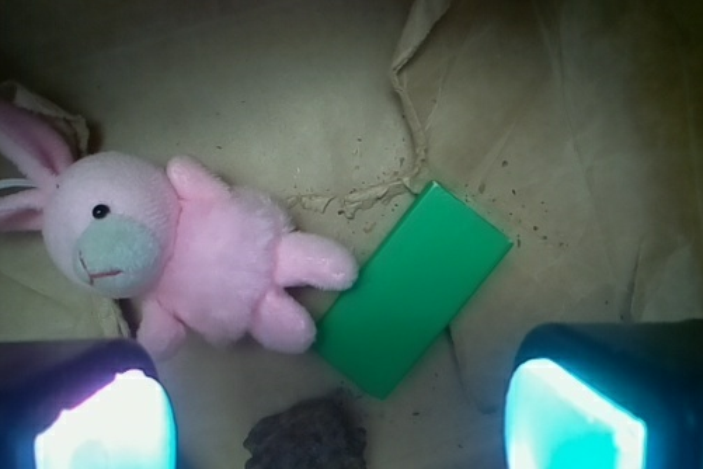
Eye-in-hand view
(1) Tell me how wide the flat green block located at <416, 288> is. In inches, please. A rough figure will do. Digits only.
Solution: 1
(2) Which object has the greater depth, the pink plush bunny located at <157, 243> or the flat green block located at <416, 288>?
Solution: flat green block
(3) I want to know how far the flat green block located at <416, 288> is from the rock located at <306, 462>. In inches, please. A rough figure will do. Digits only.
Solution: 2
